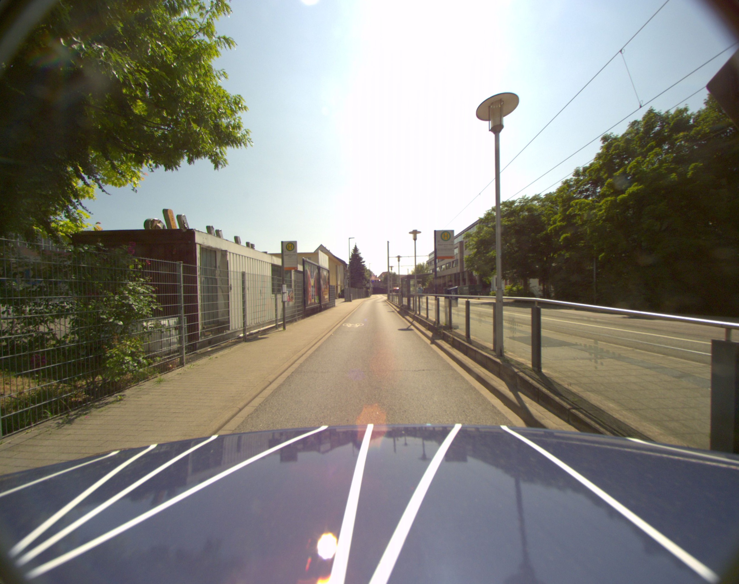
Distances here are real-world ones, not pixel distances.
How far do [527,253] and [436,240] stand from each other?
22082mm

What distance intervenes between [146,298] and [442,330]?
7.46 m

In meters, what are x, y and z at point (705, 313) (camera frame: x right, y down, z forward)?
(20.22, 1.10, 15.68)

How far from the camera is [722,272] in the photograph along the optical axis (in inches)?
673

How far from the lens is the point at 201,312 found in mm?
6682

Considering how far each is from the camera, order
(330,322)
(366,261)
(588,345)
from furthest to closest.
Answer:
(366,261), (330,322), (588,345)

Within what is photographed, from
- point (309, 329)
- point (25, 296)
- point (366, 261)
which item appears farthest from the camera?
point (366, 261)

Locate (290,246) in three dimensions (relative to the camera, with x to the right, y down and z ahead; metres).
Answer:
(-3.02, -1.81, 9.69)

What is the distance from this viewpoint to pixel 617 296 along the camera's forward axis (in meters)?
17.8

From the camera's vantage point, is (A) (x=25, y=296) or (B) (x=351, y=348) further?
(B) (x=351, y=348)

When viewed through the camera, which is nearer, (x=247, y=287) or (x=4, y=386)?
(x=4, y=386)

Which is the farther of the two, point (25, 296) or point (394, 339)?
point (394, 339)

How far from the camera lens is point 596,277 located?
19.1 meters

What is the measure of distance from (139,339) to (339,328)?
314 inches

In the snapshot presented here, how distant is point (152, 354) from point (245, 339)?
2552 mm

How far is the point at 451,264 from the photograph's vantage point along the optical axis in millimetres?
79546

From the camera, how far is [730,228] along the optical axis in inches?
537

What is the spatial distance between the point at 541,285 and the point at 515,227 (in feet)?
35.5

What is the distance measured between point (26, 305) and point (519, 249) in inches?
1339

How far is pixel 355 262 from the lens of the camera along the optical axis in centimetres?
6065

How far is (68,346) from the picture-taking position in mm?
3369

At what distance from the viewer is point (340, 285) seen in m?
56.3

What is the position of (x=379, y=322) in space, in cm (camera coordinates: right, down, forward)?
(45, 149, 1394)
